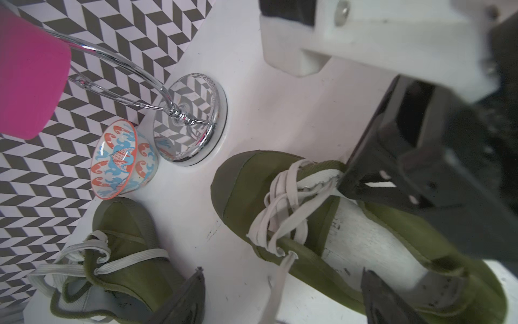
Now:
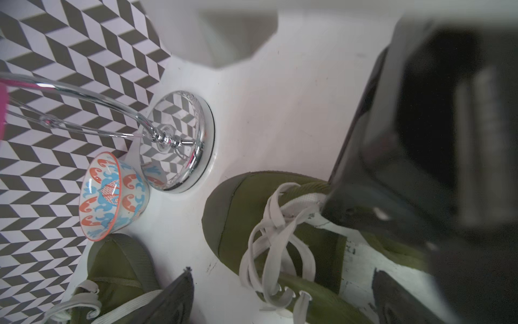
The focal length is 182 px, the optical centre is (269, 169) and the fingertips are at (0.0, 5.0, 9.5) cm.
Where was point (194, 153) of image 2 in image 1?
[206, 133]
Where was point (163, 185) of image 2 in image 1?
[173, 157]
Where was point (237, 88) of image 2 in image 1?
[252, 79]
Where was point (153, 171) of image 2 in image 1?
[163, 144]
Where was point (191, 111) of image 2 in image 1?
[203, 95]
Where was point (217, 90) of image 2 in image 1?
[233, 78]
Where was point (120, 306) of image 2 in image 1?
[127, 256]
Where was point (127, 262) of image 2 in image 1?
[133, 222]
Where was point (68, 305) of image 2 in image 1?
[82, 247]
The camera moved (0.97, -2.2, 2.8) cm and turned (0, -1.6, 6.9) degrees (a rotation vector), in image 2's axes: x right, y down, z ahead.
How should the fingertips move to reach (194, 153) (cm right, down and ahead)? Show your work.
Match in image 1: (206, 133)
Lens distortion: small
Without the rotation = (206, 133) rotated by (0, 1.6, -6.9) degrees = (208, 141)
Shift in x = 208 − 194 = 14 px
Pixels from centre = 208 − 269 = -61 px
Depth = (focal length × move right − pixels from centre × move ahead) ÷ shift = (182 × 0.97 − (-61) × 2.8) ÷ 14 = (176.54 − (-170.8)) ÷ 14 = 347.34 ÷ 14 = 24.8 cm
Right of the camera ≈ -10.3 cm
Down from the camera ≈ -2.0 cm
Offset = (right, down, depth) − fingertips = (-10.3, -2.0, 24.8) − (0.0, 5.0, 9.5) = (-10.3, -7.0, 15.3) cm
Would closing now pinch that exact spot? no
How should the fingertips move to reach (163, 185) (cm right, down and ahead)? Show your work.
Match in image 1: (173, 157)
Lens distortion: small, but non-square pixels can throw off triangulation
Depth by eye ≈ 26.3 cm
Right of the camera ≈ -15.5 cm
Down from the camera ≈ 2.2 cm
Offset = (right, down, depth) − fingertips = (-15.5, 2.2, 26.3) − (0.0, 5.0, 9.5) = (-15.5, -2.8, 16.8) cm
Would closing now pinch that exact spot? no
